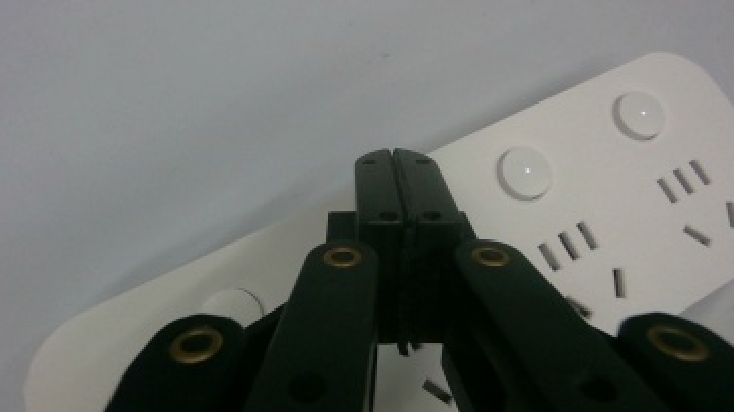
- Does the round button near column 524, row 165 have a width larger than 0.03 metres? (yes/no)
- No.
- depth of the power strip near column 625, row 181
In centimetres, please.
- Approximately 12 centimetres.
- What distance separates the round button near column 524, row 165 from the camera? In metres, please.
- Looks like 0.12 metres.
